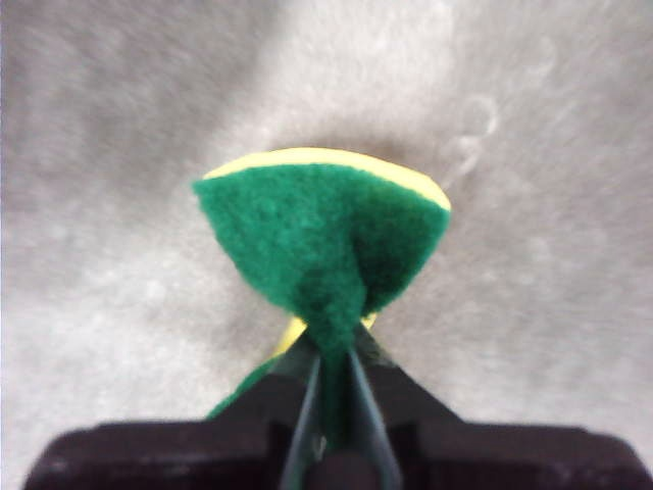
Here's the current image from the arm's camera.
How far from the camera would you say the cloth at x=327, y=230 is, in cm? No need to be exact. 12 cm
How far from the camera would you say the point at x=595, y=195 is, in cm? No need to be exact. 14 cm
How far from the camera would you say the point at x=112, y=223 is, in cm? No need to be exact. 16 cm
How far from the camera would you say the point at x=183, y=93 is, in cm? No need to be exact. 15 cm
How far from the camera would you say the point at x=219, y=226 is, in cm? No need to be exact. 14 cm
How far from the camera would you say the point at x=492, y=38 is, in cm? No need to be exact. 14 cm
